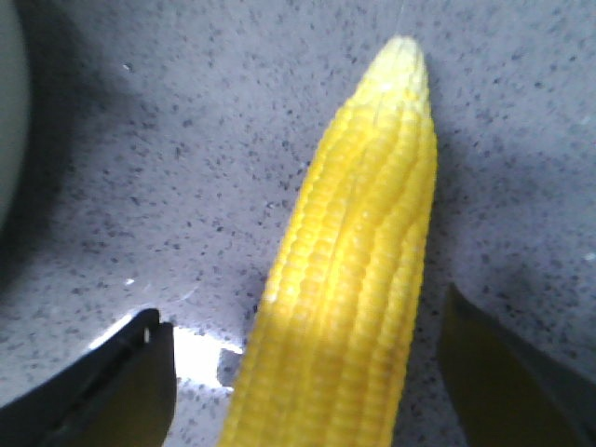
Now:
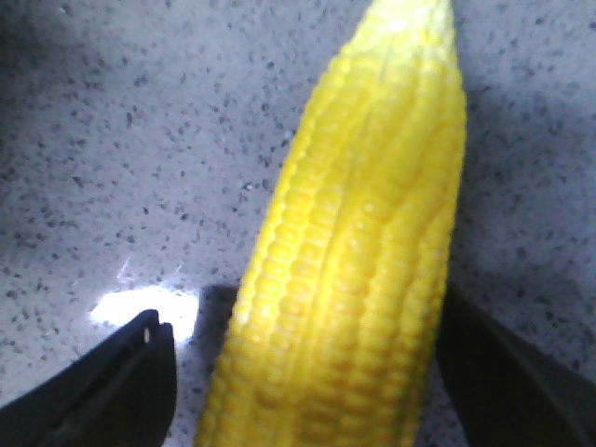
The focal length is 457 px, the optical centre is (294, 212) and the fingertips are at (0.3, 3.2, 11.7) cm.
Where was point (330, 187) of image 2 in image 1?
[337, 200]
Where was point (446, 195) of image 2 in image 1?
[422, 207]
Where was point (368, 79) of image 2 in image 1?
[365, 124]
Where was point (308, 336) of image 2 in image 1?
[321, 306]
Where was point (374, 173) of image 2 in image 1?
[370, 190]
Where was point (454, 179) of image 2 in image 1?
[429, 196]
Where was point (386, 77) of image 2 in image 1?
[378, 123]
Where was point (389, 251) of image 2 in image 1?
[380, 247]
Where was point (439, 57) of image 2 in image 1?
[416, 109]
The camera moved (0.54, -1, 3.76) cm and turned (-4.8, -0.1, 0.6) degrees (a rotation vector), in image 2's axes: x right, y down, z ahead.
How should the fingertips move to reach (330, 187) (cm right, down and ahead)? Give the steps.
Same point in image 1: (337, 200)
Lens distortion: small
With the camera's turn undone = (337, 200) rotated by (4.8, 0.1, -0.6) degrees = (338, 161)
Shift in y = 161 - 187 = -26 px
Pixels from centre = 161 - 212 = -51 px
Depth = (focal length × move down - pixels from centre × move ahead) / shift = (457 × (-1) - (-51) × 3.76) / (-26) = (-457 - (-191.76)) / (-26) = -265.24 / (-26) = 10.2 cm
Right of the camera = (x - centre x) × depth / focal length = (330 - 294) × 10.2 / 457 = 0.8 cm
Down from the camera = (y - centre y) × depth / focal length = (187 - 212) × 10.2 / 457 = -0.6 cm
Offset = (right, down, depth) - fingertips = (0.8, -0.6, 10.2) - (0.3, 3.2, 11.7) = (0.5, -3.8, -1.5) cm
Is that point where the fingertips would close? no
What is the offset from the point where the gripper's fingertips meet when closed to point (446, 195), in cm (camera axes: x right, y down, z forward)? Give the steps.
Same point in image 1: (422, 207)
Lens distortion: small
With the camera's turn undone = (422, 207) rotated by (4.8, 0.1, -0.6) degrees = (423, 167)
Shift in y = 167 - 195 = -28 px
Pixels from centre = 167 - 212 = -45 px
Depth = (focal length × move down - pixels from centre × move ahead) / shift = (457 × (-1) - (-45) × 3.76) / (-28) = (-457 - (-169.2)) / (-28) = -287.8 / (-28) = 10.3 cm
Right of the camera = (x - centre x) × depth / focal length = (446 - 294) × 10.3 / 457 = 3.4 cm
Down from the camera = (y - centre y) × depth / focal length = (195 - 212) × 10.3 / 457 = -0.4 cm
Offset = (right, down, depth) - fingertips = (3.4, -0.4, 10.3) - (0.3, 3.2, 11.7) = (3.1, -3.6, -1.4) cm
Is that point where the fingertips would close? no
